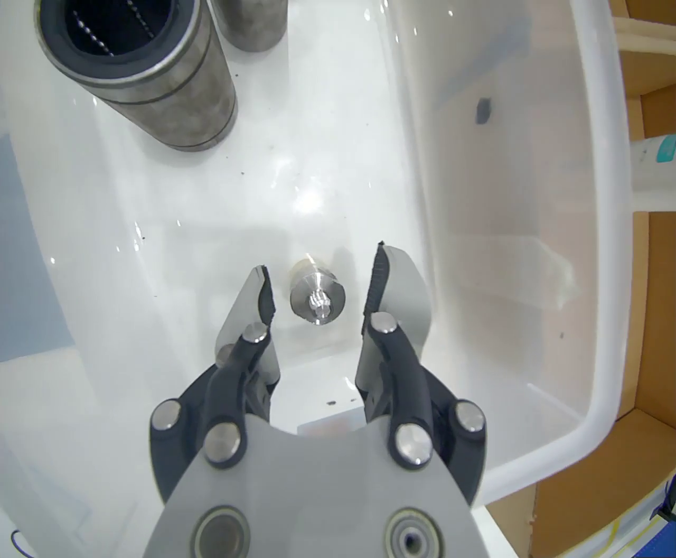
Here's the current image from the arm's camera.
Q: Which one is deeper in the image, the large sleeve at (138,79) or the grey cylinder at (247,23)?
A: grey cylinder
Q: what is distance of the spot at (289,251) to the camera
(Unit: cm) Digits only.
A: 15.4
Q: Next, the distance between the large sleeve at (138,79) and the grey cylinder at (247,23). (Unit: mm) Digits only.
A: 76
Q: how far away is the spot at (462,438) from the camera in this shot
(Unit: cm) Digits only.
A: 6.2
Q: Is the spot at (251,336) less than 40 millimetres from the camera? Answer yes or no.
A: no
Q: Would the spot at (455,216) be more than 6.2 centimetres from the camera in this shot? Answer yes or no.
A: yes
